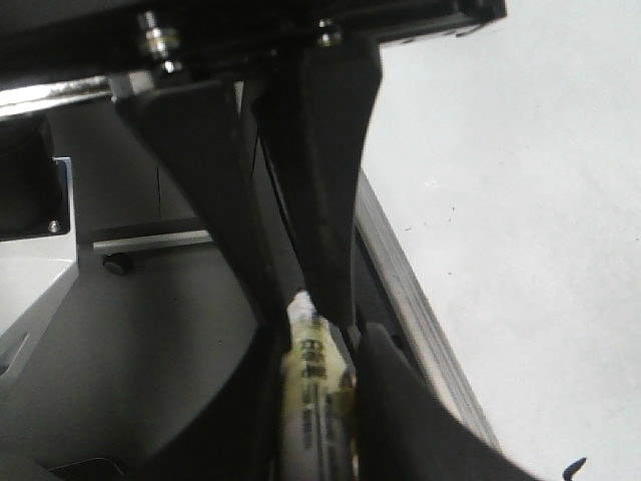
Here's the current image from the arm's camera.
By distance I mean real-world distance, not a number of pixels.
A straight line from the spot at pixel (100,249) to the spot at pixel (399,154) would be 41.7 inches long.
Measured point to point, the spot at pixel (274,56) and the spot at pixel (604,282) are 8.7 inches apart.
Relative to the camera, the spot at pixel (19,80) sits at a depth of 4.1 inches.
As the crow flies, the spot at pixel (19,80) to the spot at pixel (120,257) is 48.4 inches.
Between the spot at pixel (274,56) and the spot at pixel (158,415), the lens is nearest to the spot at pixel (274,56).
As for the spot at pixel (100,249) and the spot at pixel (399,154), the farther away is the spot at pixel (100,249).
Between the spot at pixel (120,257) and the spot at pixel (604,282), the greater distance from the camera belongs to the spot at pixel (120,257).
